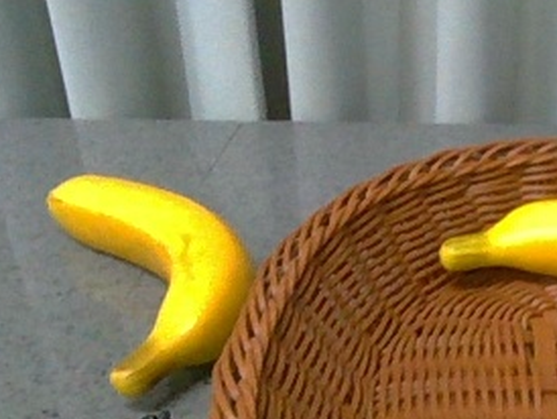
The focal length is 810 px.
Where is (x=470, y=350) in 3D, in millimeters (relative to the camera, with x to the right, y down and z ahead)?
(83, 61, 342)

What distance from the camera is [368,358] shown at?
0.34 m

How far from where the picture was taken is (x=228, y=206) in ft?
1.68

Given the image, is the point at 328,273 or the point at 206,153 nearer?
the point at 328,273

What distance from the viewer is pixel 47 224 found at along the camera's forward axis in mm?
506

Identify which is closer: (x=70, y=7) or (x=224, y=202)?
(x=224, y=202)

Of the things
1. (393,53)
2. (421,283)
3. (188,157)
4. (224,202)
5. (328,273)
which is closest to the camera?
(328,273)

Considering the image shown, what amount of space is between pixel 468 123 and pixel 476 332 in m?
0.30

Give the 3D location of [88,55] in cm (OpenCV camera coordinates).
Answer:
(-14.1, -11.6, 65.4)

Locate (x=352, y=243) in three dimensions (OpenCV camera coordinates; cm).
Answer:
(3.3, 1.5, 35.5)

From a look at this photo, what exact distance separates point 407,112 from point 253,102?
0.12m

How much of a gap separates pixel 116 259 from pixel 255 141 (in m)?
0.18

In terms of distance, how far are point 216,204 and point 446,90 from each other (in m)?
0.21

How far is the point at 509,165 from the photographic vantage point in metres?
0.39

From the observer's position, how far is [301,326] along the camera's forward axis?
1.015 ft

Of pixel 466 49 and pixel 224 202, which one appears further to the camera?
pixel 466 49

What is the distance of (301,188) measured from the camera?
531 mm

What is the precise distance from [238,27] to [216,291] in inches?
12.24

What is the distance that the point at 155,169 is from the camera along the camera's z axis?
573 millimetres

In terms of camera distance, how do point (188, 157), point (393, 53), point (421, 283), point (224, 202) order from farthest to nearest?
point (393, 53), point (188, 157), point (224, 202), point (421, 283)

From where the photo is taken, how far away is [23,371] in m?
0.38

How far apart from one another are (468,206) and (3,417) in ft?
0.74

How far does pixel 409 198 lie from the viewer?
0.38 metres
